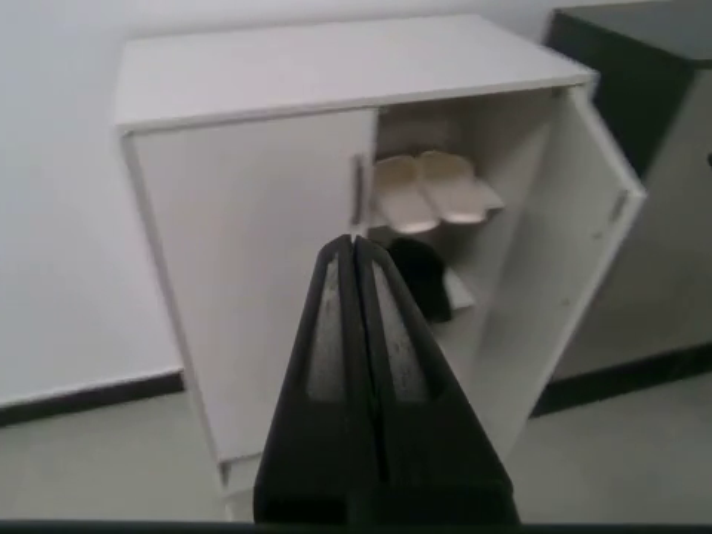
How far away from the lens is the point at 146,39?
638mm

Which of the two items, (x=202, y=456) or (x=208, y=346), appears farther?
(x=202, y=456)

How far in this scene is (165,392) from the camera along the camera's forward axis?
1075 millimetres

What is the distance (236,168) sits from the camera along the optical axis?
0.490 m

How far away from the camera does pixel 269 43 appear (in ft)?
2.027

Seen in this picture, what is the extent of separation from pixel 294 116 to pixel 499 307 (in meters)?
0.513

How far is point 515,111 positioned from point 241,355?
0.512m

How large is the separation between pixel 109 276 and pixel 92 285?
36 mm

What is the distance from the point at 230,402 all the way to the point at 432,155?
49.3 cm

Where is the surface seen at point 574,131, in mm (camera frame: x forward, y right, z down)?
(611, 261, -163)

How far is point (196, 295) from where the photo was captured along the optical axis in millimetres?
573

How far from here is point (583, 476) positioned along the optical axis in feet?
3.590

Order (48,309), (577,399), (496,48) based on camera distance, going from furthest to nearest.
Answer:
1. (577,399)
2. (48,309)
3. (496,48)

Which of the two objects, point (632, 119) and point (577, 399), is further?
point (577, 399)

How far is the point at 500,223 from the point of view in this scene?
0.786 meters

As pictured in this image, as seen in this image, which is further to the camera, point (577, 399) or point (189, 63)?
point (577, 399)

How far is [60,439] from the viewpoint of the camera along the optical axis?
0.989 metres

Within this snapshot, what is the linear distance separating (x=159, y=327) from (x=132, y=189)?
0.585 metres

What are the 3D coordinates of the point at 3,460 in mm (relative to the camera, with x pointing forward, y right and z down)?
(948, -737, 406)

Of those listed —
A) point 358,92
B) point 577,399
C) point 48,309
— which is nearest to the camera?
point 358,92

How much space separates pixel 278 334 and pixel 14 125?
480mm

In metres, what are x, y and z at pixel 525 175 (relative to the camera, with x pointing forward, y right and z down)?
(0.702, 0.234, -0.127)

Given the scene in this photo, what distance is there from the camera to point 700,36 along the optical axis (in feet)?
2.360
